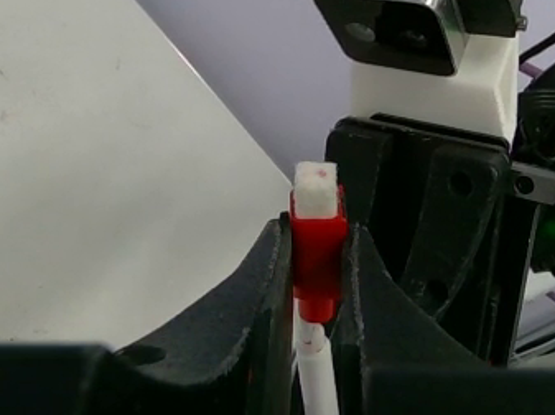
<question>At what distance from the camera does point <298, 183> appear (metres)? Round it. Number only.</question>
<answer>0.14</answer>
<question>What is the direct line distance between point <234, 195> and point <180, 165> (metres)? Round it. Number only.</question>
<answer>0.08</answer>
<question>Please give distance of point <381, 155> from point <112, 401>. Report lengths in metres. Round it. Number only.</question>
<answer>0.17</answer>
<question>Estimate the camera's range to point <112, 401>. Report lengths in metres. Round it. Number only.</question>
<answer>0.03</answer>
<question>Point <356, 38> and point <298, 183>: distance (metres)? Round it. Number only.</question>
<answer>0.09</answer>
